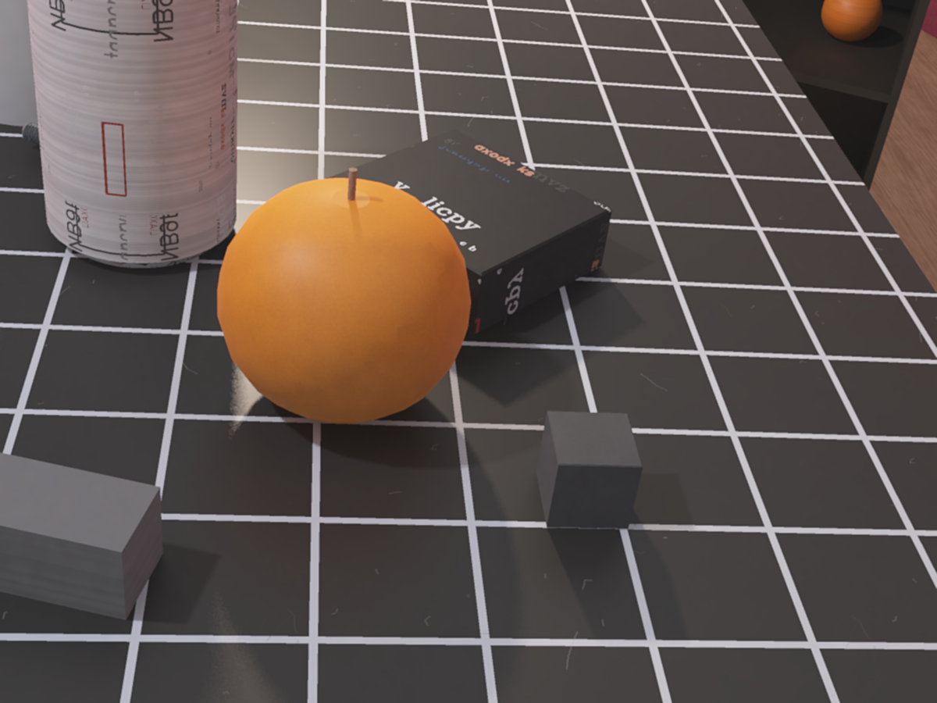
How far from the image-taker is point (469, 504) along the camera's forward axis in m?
0.416

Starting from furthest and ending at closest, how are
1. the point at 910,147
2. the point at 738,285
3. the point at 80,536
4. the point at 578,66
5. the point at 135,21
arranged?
the point at 910,147 → the point at 578,66 → the point at 738,285 → the point at 135,21 → the point at 80,536

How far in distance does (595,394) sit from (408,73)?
270mm

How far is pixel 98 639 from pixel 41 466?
0.052 meters

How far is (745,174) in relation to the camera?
2.046ft

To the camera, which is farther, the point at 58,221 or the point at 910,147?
the point at 910,147

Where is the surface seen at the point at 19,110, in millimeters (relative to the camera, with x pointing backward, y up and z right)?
(-581, 106, -197)

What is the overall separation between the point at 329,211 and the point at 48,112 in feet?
0.437

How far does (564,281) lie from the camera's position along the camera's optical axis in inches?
20.62

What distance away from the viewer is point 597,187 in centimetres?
59.7

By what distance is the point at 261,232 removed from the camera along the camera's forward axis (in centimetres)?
40.7

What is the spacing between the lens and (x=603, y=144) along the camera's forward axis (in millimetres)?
633

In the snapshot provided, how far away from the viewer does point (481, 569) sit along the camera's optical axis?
393 millimetres

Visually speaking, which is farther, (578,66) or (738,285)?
(578,66)

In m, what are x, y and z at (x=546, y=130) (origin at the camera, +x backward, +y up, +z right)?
(-0.640, 0.107, 0.038)

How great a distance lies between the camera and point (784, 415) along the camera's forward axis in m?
0.472

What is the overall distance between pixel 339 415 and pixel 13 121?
0.262m
